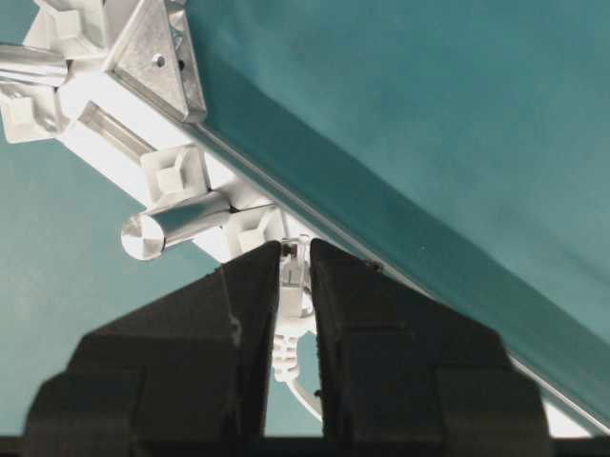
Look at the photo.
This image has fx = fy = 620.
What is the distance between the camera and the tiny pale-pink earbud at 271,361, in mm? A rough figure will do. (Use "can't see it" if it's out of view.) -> can't see it
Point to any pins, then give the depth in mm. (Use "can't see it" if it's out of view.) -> 176,175, 190 mm
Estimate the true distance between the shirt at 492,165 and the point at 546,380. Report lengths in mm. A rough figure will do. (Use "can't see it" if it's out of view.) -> can't see it
